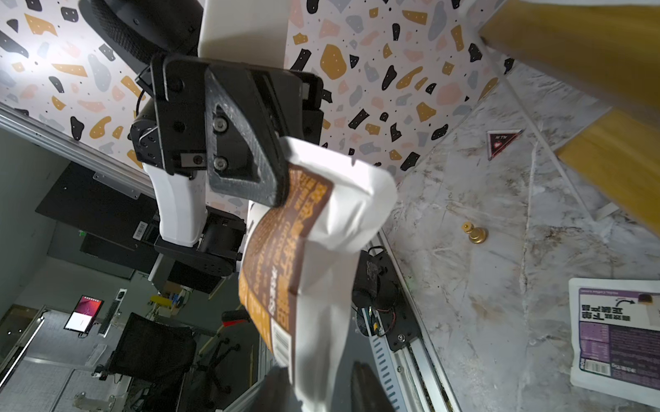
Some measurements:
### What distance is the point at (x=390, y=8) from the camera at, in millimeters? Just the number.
590

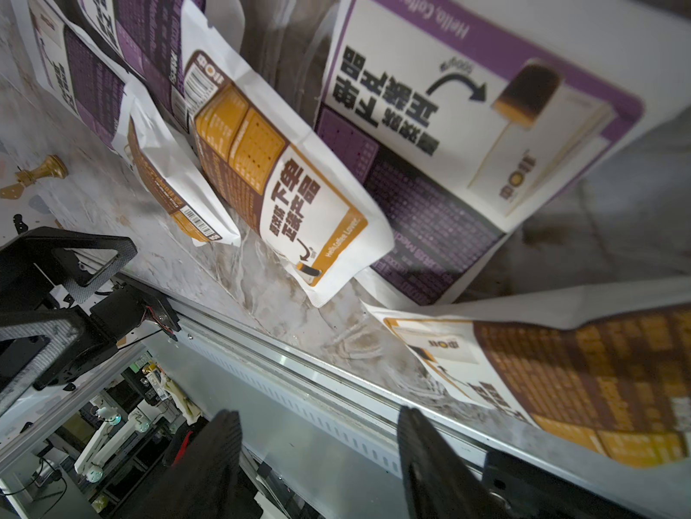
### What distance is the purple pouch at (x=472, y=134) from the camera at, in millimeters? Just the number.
92

